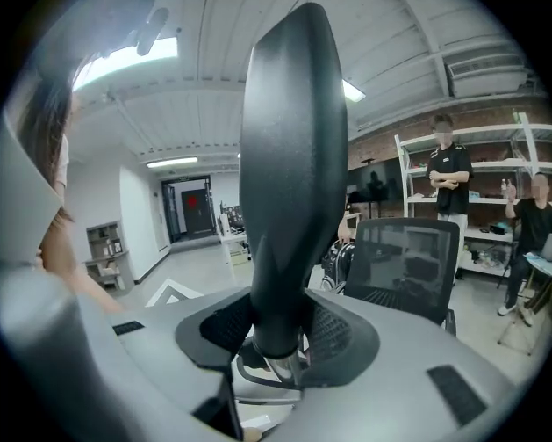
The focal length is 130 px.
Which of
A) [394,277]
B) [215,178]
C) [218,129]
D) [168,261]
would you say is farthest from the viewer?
[215,178]

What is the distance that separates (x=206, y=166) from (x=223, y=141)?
2.001 m

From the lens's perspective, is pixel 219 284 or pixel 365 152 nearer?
pixel 219 284

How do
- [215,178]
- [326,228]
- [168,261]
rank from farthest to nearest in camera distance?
1. [215,178]
2. [168,261]
3. [326,228]

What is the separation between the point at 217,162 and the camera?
4276mm

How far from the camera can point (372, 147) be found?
8.055 ft

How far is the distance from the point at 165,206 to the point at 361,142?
22.549 feet

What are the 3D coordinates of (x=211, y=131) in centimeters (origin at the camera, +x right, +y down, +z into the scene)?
(-148.8, -208.8, 260.1)

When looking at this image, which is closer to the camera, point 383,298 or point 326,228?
point 326,228

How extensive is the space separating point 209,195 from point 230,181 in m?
1.086

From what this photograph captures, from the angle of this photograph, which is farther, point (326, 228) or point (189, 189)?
point (189, 189)

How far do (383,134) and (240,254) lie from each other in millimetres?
4174

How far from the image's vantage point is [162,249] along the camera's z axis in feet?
12.435

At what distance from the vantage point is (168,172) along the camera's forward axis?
401.4cm

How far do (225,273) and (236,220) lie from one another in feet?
4.135

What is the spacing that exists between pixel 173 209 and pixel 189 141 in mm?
3434

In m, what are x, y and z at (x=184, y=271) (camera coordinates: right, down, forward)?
(-2.153, 1.187, 2.660)

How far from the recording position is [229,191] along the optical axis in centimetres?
538.9

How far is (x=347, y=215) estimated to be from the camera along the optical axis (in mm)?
2759

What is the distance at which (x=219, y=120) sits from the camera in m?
2.296

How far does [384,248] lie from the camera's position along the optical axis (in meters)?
0.538

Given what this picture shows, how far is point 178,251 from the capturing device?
4368mm

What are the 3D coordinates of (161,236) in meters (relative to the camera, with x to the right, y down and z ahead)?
(-4.071, 0.536, 3.843)
